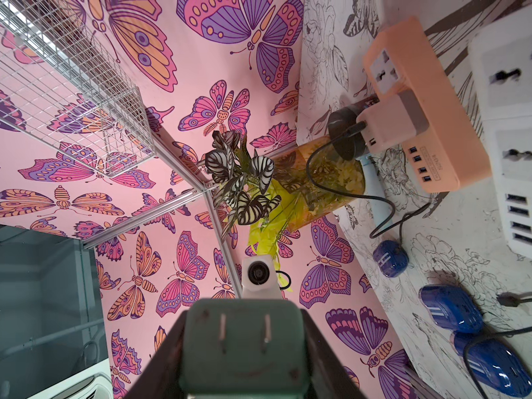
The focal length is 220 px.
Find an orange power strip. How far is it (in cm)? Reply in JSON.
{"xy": [427, 103], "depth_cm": 20.4}
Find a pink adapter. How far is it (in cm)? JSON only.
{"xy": [392, 116], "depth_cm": 20.6}
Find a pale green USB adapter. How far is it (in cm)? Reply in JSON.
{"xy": [244, 351], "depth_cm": 7.3}
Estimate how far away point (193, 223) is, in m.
0.91
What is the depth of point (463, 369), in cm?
36.6
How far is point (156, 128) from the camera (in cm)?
57.4
